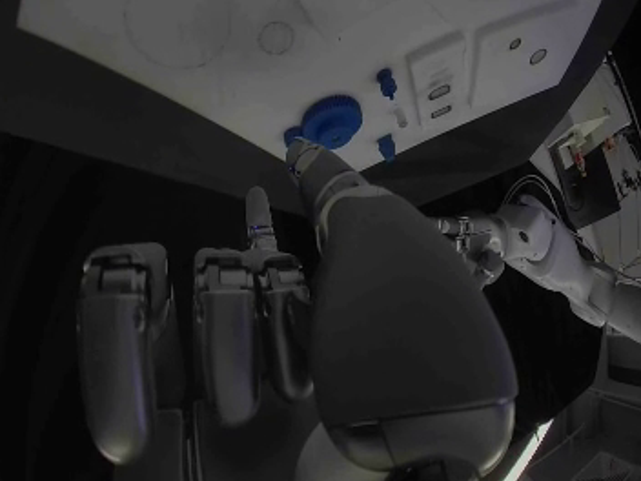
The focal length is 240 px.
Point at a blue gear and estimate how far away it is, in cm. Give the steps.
Location: (334, 121)
Edges: (315, 103), (351, 139)
Apparent size = sqrt((351 - 315)^2 + (139 - 103)^2) = 51 px
Physical size: about 4.9 cm
Distance = focal length * physical size / apparent size = 240 * 4.9 / 51 = 23.1 cm
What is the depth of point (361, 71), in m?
0.190
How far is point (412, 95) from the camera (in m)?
0.229
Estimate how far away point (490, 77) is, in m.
0.205
